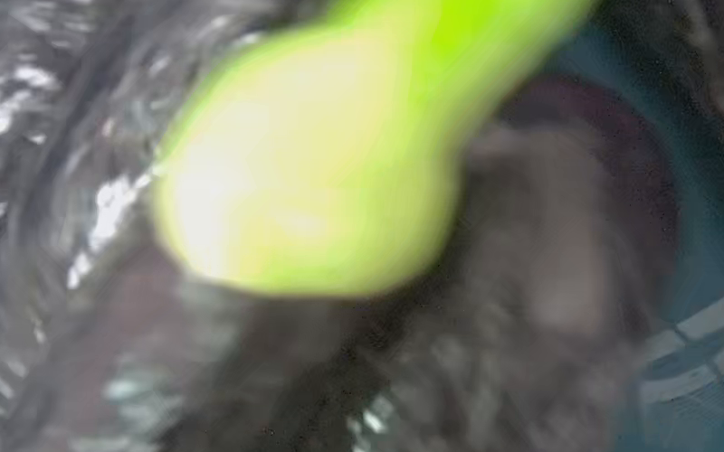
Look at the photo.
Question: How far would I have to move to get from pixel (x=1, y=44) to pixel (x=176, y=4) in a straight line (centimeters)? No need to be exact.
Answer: 4cm

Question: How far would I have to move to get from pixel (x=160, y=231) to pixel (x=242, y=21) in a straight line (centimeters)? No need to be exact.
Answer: 2cm

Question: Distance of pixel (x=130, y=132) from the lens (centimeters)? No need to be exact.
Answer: 7cm

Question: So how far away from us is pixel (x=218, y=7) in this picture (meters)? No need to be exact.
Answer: 0.06m

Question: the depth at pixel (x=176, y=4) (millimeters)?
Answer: 63mm

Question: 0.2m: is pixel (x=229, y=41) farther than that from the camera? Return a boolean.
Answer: False

